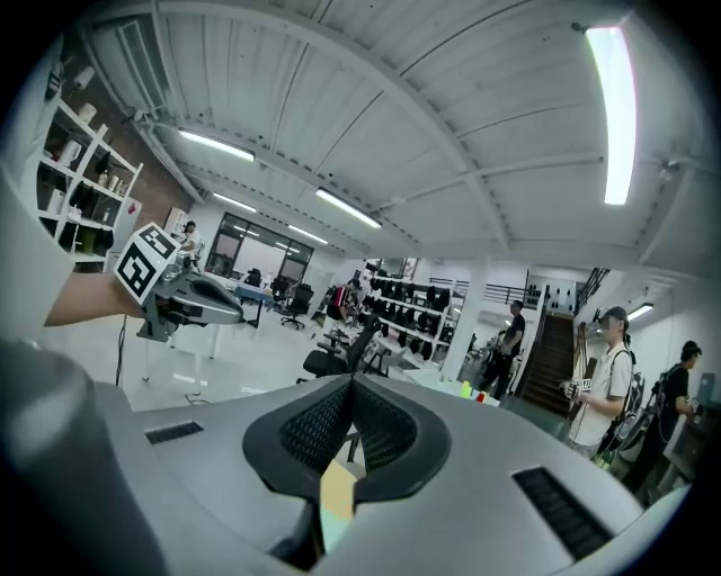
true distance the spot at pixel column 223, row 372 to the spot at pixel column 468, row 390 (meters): 2.43
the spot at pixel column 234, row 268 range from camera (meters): 4.52
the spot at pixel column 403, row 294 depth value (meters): 3.13
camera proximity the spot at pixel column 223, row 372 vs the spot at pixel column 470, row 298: spot at pixel column 223, row 372
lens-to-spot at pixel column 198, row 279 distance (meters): 0.21
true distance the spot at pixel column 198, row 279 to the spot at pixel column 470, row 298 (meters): 3.08
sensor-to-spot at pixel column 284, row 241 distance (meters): 4.89
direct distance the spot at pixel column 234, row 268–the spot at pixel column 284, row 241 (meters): 1.74
